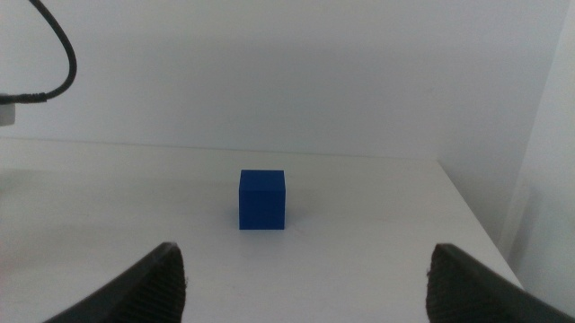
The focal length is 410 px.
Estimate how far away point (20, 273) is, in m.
0.374
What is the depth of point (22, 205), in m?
0.486
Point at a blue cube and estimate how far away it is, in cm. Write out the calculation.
Position in the image: (262, 183)
Endpoints: (262, 170), (262, 229)
Size in the image = 229 − 170 = 59 px
Physical size ≈ 6.6 cm
Distance from the camera = focal length × physical size / size in the image = 410 × 6.6 / 59 = 45.9 cm
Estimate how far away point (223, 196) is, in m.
0.526
